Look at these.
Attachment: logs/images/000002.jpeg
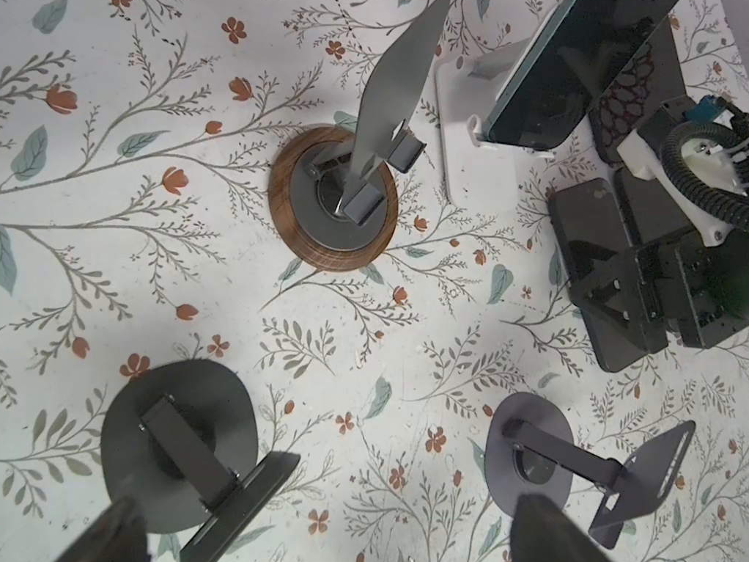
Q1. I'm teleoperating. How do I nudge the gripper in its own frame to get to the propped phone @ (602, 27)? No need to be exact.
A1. right 16 cm, up 6 cm, forward 25 cm

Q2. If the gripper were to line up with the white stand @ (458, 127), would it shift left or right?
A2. right

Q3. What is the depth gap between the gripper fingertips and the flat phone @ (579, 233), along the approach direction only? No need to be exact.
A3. 31 cm

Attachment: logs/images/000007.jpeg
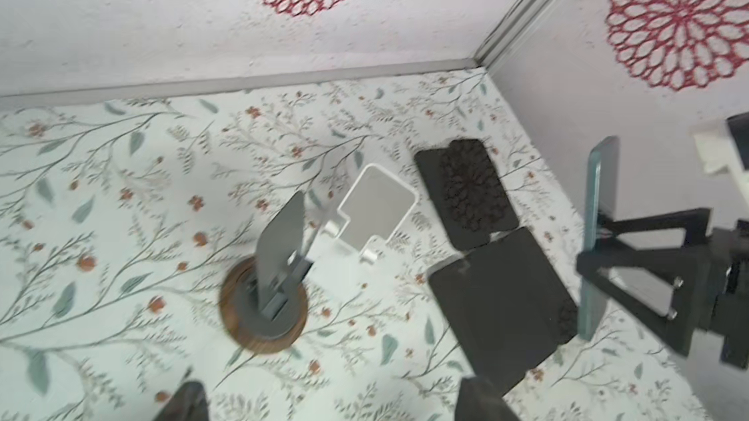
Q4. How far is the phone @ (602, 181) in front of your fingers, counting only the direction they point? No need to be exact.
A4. 24 cm

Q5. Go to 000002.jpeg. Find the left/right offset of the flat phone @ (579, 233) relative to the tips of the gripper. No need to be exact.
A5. right 21 cm

